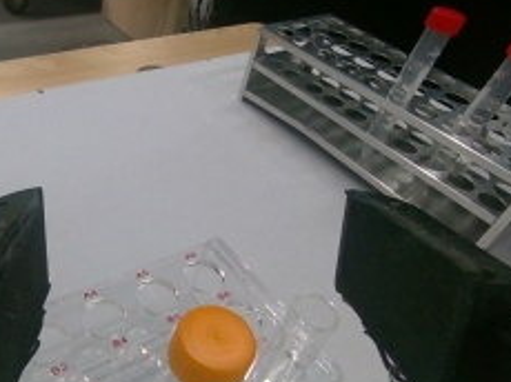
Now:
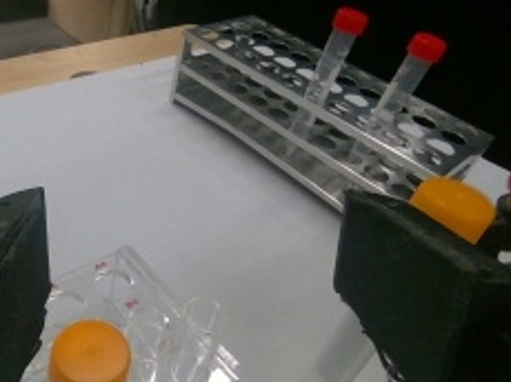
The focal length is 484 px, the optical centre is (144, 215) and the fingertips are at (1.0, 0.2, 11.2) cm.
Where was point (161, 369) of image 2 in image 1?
[258, 364]
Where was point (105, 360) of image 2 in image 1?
[232, 346]
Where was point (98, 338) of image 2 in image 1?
[223, 323]
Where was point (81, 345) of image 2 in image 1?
[206, 329]
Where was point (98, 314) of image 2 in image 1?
[200, 302]
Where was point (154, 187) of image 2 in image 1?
[224, 184]
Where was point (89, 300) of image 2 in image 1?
[181, 289]
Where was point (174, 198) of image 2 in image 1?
[245, 196]
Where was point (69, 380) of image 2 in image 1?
[197, 363]
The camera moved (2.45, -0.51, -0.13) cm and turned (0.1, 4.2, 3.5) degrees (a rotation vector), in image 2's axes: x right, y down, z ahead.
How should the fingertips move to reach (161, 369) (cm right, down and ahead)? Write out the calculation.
Same point in image 1: (258, 364)
Lens distortion: small
Corrected for the turn = (258, 364) rotated by (-0.1, -4.2, -3.5) degrees = (230, 357)
Shift in x = 230 - 161 = 69 px
Pixels from centre = 230 - 144 = 86 px
Depth = (focal length × move right - pixels from centre × move ahead) / shift = (484 × 2.45 - 86 × (-0.13)) / 69 = (1185.8 - (-11.18)) / 69 = 1196.98 / 69 = 17.3 cm
Right of the camera = (x - centre x) × depth / focal length = (161 - 144) × 17.3 / 484 = 0.6 cm
Down from the camera = (y - centre y) × depth / focal length = (369 - 215) × 17.3 / 484 = 5.5 cm
From the fingertips = (right, down, depth) - fingertips = (0.6, 5.5, 17.3) - (1.0, 0.2, 11.2) = (-0.4, 5.3, 6.1) cm
Would closing now pinch that exact spot? no
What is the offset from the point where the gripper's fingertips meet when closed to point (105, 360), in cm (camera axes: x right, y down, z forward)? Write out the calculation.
Same point in image 1: (232, 346)
Lens distortion: small
Corrected for the turn = (232, 346) rotated by (-0.1, -4.2, -3.5) degrees = (204, 341)
Shift in x = 204 - 105 = 99 px
Pixels from centre = 204 - 144 = 60 px
Depth = (focal length × move right - pixels from centre × move ahead) / shift = (484 × 2.45 - 60 × (-0.13)) / 99 = (1185.8 - (-7.8)) / 99 = 1193.6 / 99 = 12.1 cm
Right of the camera = (x - centre x) × depth / focal length = (105 - 144) × 12.1 / 484 = -1.0 cm
Down from the camera = (y - centre y) × depth / focal length = (360 - 215) × 12.1 / 484 = 3.6 cm
From the fingertips = (right, down, depth) - fingertips = (-1.0, 3.6, 12.1) - (1.0, 0.2, 11.2) = (-2.0, 3.4, 0.9) cm
Would closing now pinch that exact spot? no
